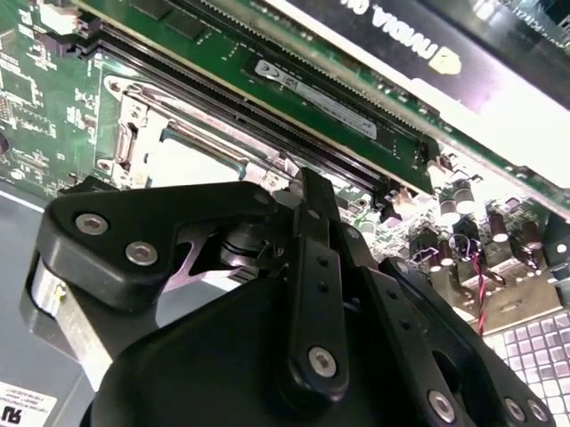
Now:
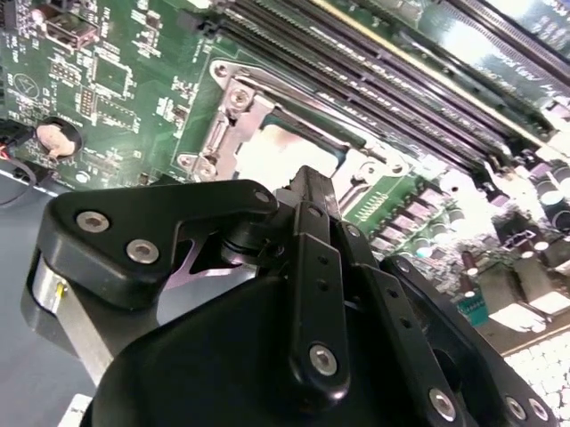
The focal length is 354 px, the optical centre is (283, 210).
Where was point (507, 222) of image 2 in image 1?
[417, 236]
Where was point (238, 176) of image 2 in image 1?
[151, 183]
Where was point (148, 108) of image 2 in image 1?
[59, 116]
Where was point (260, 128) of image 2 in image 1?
[160, 141]
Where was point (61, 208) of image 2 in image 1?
on the gripper
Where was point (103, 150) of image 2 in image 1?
[30, 152]
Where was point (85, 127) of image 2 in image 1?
[8, 130]
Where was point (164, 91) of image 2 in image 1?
[69, 101]
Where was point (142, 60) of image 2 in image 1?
[42, 72]
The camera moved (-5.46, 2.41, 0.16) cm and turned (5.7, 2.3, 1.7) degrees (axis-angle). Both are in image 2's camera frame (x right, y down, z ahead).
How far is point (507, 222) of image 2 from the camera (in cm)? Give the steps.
Match in image 1: (417, 236)
Lens distortion: small
With the camera's turn undone = (417, 236) rotated by (-5.7, -2.3, -1.7) degrees = (404, 267)
Parallax in x = 404 − 507 = -103 px
Pixels from centre = 404 − 283 = 121 px
Depth = (focal length × move right − pixels from centre × move ahead) / parallax = (354 × (-5.46) − 121 × 0.16) / (-103) = (-1932.84 − 19.36) / (-103) = -1952.2 / (-103) = 19.0 cm
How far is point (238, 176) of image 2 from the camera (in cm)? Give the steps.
Match in image 1: (151, 183)
Lens distortion: small
With the camera's turn undone = (151, 183) rotated by (-5.7, -2.3, -1.7) degrees = (135, 222)
Parallax in x = 135 − 238 = -103 px
Pixels from centre = 135 − 283 = -148 px
Depth = (focal length × move right − pixels from centre × move ahead) / parallax = (354 × (-5.46) − (-148) × 0.16) / (-103) = (-1932.84 − (-23.68)) / (-103) = -1909.16 / (-103) = 18.5 cm
